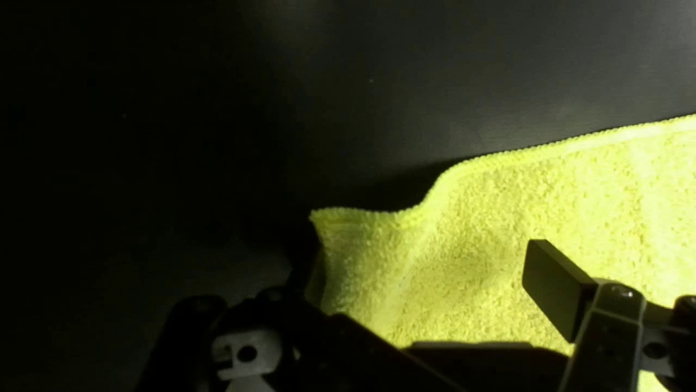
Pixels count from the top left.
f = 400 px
What is the distance between the surface at (558, 174) and the surface at (585, 40), measured point to point? Use inches.
Answer: 2
Depth estimate for the surface at (19, 365), please. Use inches.
Answer: 6
How far away does the surface at (524, 238) sit from the point where this was shot? Use inches.
Answer: 7
Is the surface at (442, 351) or is the surface at (558, 174) the farther one from the camera?
Answer: surface at (558, 174)
How far from the camera would you say the surface at (249, 35) is? Use inches.
Answer: 6
